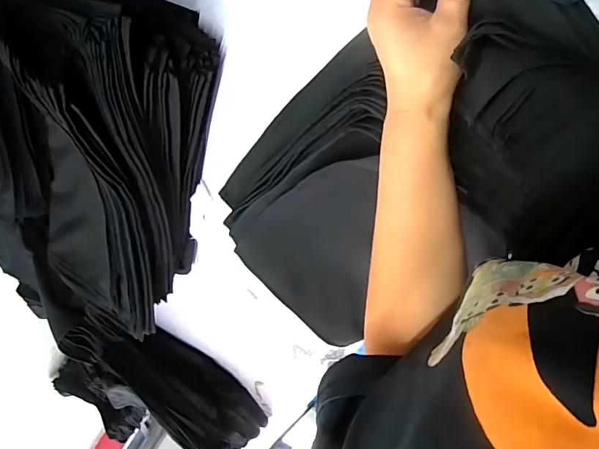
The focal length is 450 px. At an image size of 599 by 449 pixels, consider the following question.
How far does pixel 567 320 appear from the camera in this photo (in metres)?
0.144

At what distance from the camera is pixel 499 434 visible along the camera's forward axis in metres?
0.141

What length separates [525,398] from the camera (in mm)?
137

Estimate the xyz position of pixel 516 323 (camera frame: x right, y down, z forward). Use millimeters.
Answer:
(85, 40, 160)

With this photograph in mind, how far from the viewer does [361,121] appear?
38.9 centimetres

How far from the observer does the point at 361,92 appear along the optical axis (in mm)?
376

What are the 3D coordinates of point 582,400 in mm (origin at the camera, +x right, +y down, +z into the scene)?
(93, 62, 121)

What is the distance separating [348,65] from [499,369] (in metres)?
0.313

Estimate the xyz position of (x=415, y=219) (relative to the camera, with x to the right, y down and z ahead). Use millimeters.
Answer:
(84, -3, 313)

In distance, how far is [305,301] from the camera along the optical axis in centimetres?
59.9

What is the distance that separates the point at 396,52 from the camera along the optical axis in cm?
29.2

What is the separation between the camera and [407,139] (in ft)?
1.005

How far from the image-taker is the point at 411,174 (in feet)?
1.015

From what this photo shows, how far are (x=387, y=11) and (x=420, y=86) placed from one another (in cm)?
6.0

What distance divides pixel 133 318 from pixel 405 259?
55.4 cm

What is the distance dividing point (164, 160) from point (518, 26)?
460 millimetres
